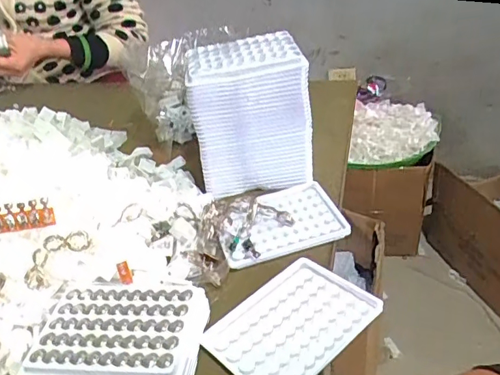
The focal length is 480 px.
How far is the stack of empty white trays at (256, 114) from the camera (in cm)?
57.3
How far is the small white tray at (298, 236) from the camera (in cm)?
52.4
